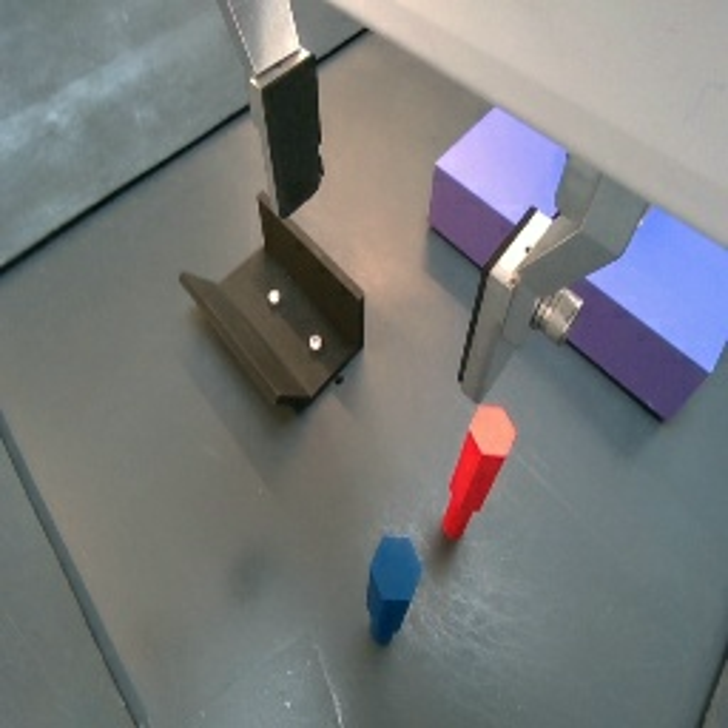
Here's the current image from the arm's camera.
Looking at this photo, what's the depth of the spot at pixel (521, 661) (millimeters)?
263 millimetres
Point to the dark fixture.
(285, 314)
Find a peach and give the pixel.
not in frame
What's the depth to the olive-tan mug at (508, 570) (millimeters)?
not in this picture
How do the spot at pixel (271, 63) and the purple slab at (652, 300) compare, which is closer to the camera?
the spot at pixel (271, 63)
